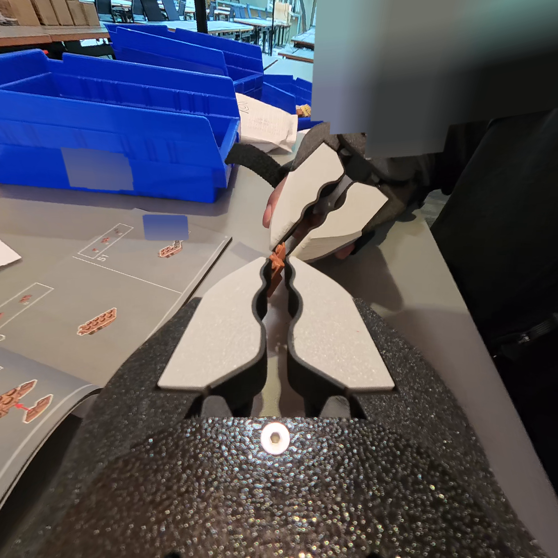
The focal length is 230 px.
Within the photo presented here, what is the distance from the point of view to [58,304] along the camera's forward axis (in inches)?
7.42

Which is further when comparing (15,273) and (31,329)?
(15,273)

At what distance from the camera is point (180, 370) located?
66 millimetres

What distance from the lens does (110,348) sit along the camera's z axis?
6.69 inches

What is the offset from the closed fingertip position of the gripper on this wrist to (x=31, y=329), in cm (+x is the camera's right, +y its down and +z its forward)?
(-18.1, 4.8, 2.9)

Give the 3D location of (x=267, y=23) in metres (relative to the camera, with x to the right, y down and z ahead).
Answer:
(-0.232, -5.031, 4.608)

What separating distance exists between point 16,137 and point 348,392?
388 millimetres

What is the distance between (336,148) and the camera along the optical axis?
17.5 cm

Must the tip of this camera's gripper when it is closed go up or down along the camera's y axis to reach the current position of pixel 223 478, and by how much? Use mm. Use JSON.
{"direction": "down", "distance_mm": 48}

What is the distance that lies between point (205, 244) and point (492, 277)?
0.290m

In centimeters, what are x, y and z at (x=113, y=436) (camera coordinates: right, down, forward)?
(-3.7, 3.5, 5.2)

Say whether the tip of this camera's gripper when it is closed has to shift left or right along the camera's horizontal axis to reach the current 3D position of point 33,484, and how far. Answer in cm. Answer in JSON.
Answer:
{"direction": "left", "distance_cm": 12.8}

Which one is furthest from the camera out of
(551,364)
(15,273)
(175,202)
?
(175,202)

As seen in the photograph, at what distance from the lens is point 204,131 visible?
0.239 m

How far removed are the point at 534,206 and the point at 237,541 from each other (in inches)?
11.25

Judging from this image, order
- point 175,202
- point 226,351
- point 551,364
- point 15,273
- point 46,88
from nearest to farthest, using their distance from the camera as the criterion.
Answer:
point 226,351 → point 551,364 → point 15,273 → point 175,202 → point 46,88

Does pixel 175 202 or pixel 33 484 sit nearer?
pixel 33 484

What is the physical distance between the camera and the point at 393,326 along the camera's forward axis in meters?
0.218

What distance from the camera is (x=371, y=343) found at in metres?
0.075

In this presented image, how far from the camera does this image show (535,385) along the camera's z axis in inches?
6.79

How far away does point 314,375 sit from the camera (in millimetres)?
66

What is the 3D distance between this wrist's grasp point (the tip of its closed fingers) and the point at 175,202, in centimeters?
23.0

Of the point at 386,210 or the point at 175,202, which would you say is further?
the point at 175,202

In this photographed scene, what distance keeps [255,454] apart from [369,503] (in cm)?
2.2

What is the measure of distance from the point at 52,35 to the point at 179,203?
86.15 inches

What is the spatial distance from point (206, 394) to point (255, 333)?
0.024m

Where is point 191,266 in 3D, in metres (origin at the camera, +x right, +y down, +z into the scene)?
(-0.087, -0.013, 0.234)
